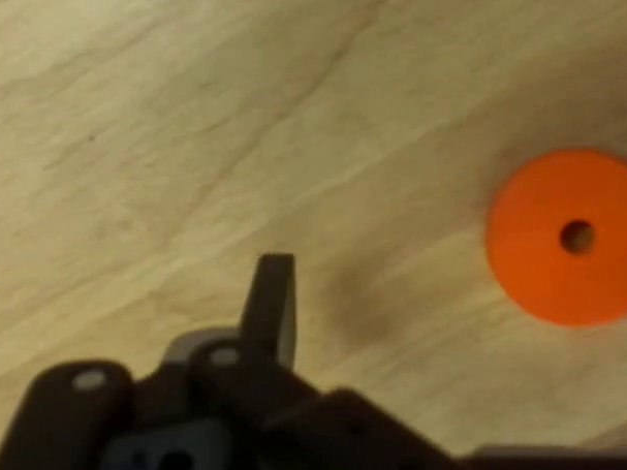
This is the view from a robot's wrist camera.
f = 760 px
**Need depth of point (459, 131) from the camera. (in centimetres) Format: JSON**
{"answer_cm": 16.2}

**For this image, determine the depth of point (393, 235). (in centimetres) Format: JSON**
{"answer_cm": 16.9}

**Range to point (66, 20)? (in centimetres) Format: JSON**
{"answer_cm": 17.8}

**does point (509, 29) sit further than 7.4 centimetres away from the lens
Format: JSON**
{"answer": true}

